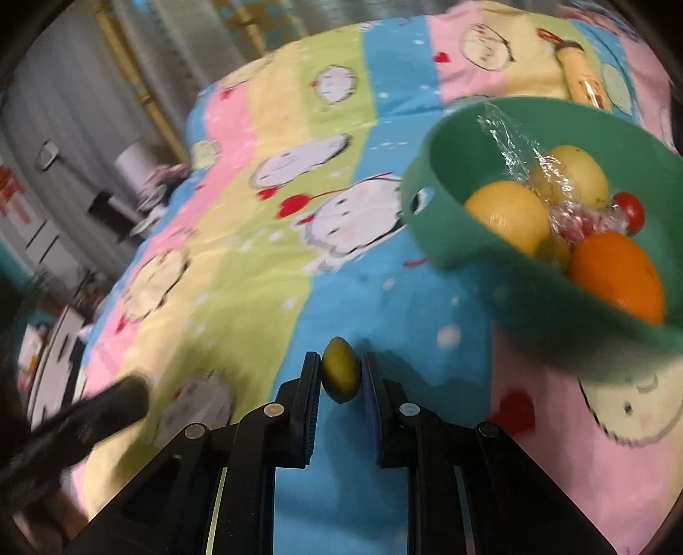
Which is further into the scene, the spot at (278,203) or the spot at (402,313)?
1. the spot at (278,203)
2. the spot at (402,313)
=> 1. the spot at (278,203)
i need the depth for the spot at (208,98)
1. 438mm
2. 215mm
=> 1. 438mm
Nearer to camera: the spot at (534,138), or the spot at (439,106)?
1. the spot at (439,106)
2. the spot at (534,138)
=> 2. the spot at (534,138)
Say the depth of the spot at (218,326).
1. 141mm
2. 199mm
=> 2. 199mm
Depth to the spot at (253,381), please.
1. 90mm
2. 156mm
=> 2. 156mm
How far do you reckon the spot at (253,381) is from the spot at (439,106)?
1. 238mm
2. 910mm
3. 465mm
4. 1779mm
=> 3. 465mm
Measure the straight-line distance from the spot at (534,138) to the spot at (278,203).
1. 267mm
2. 158mm
=> 1. 267mm
